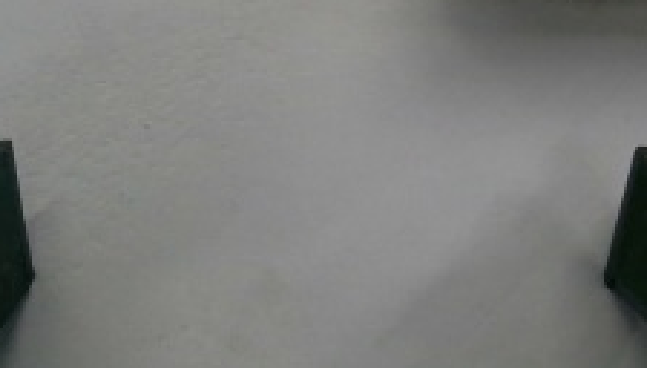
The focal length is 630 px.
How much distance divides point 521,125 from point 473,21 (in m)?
0.024

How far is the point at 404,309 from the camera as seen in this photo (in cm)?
9.8

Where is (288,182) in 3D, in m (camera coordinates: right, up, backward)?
(-0.006, 0.000, -0.105)

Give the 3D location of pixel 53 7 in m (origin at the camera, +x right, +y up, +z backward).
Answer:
(-0.052, 0.034, -0.116)

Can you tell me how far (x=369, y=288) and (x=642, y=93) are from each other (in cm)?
6.5

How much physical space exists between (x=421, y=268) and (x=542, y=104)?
0.040m

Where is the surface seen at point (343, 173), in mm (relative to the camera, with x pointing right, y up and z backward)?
(3, 2, -107)

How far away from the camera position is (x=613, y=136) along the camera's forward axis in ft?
0.379

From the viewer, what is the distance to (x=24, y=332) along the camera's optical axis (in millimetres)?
91

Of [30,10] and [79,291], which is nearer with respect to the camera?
[79,291]

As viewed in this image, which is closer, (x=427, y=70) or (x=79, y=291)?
(x=79, y=291)

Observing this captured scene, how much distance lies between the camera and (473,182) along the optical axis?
10.9 cm

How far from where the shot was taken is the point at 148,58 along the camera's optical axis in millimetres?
113

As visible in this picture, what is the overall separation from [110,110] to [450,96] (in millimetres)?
61

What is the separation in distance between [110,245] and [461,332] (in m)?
0.057

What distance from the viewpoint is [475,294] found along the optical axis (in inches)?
3.95

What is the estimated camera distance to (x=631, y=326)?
3.97 inches

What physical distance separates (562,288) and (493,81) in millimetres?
40

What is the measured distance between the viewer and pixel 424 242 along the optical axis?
0.103m

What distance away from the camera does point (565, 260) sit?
0.104 meters
